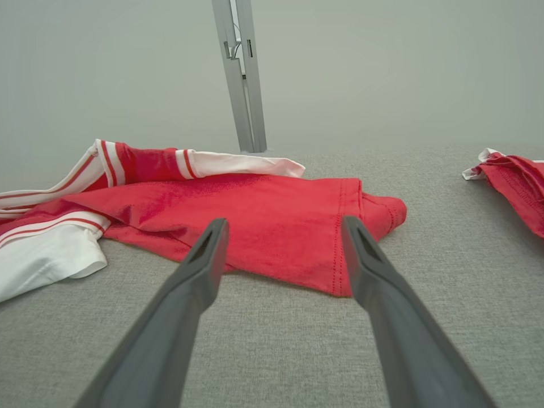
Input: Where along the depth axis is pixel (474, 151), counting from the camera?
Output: 39.6 cm
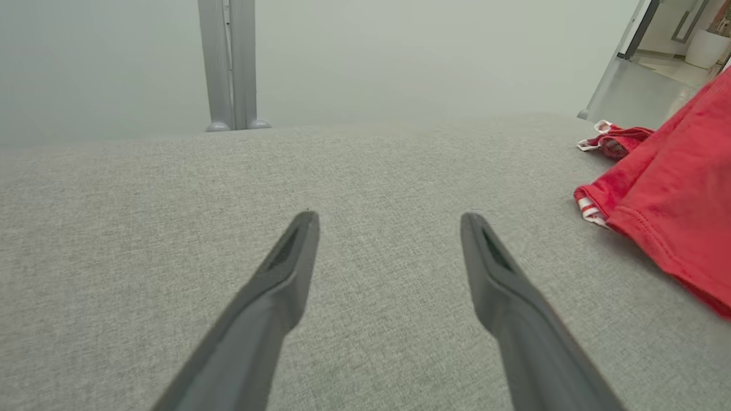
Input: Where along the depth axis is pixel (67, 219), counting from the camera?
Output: 20.5 cm
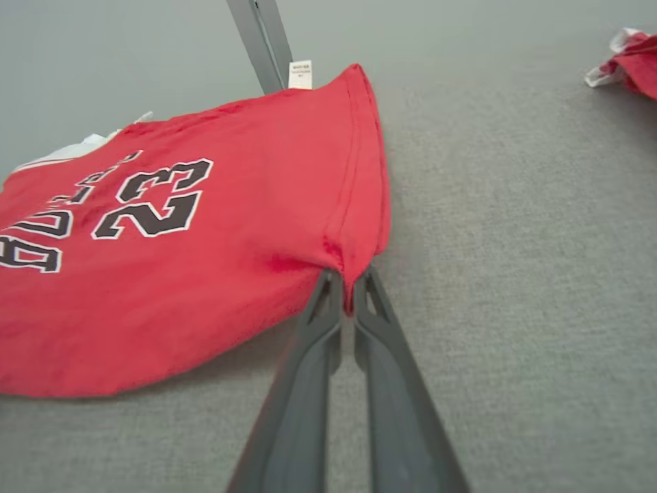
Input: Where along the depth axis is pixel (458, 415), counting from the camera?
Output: 13.0 cm
